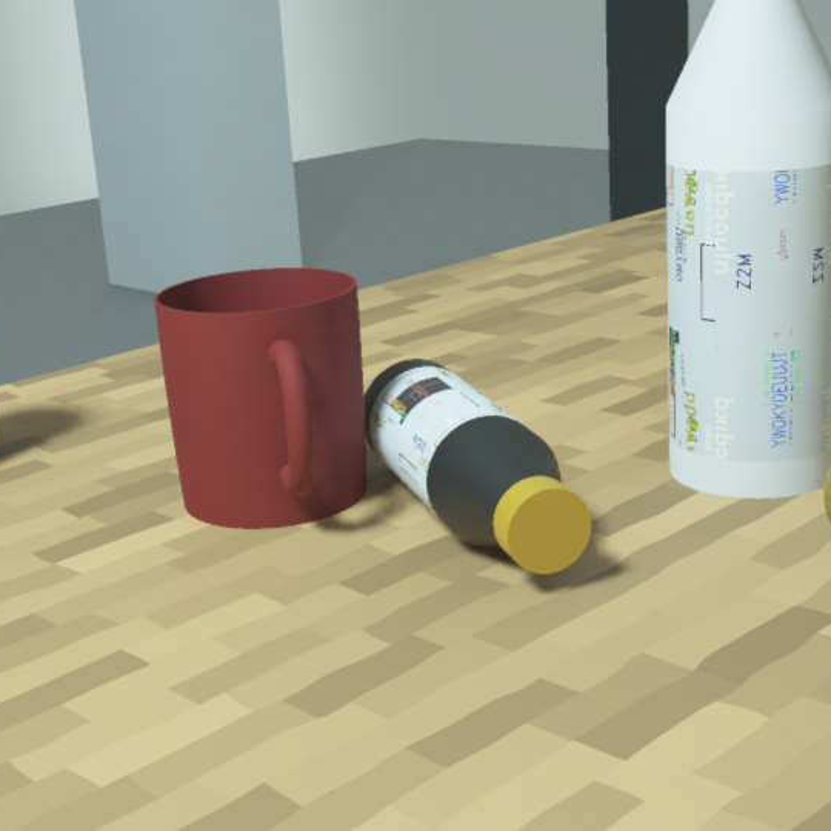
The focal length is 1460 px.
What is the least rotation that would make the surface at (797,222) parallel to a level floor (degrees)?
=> 90 deg
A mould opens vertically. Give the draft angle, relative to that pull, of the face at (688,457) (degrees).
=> 1 deg
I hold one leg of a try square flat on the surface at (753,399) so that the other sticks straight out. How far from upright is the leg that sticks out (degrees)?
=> 90 deg
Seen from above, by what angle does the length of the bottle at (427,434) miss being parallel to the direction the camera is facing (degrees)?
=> 17 deg
